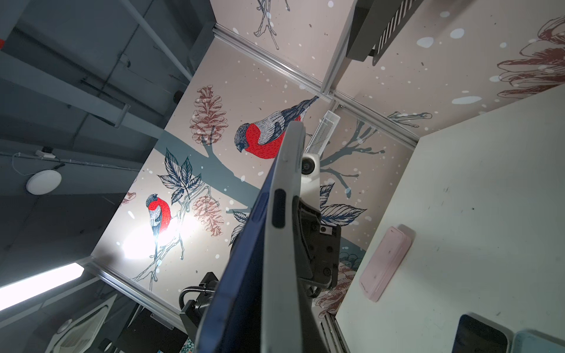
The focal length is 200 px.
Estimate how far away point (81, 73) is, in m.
2.190
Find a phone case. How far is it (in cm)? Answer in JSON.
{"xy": [395, 244], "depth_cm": 55.8}
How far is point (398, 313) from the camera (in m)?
0.473
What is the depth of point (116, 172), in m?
2.584
